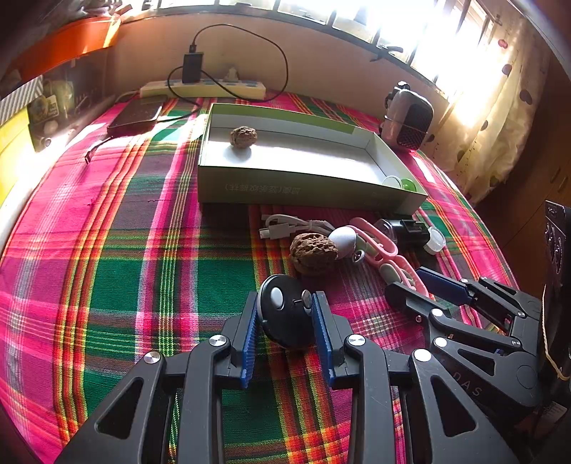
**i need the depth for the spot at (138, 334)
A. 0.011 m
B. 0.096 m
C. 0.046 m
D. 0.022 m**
B.

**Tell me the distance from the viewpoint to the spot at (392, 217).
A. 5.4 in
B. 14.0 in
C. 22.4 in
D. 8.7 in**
D.

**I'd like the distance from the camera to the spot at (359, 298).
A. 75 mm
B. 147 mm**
B.

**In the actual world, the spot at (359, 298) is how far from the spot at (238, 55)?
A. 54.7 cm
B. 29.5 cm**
A.

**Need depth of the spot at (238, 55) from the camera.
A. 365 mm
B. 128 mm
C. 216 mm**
A.

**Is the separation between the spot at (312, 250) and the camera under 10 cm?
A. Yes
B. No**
B.

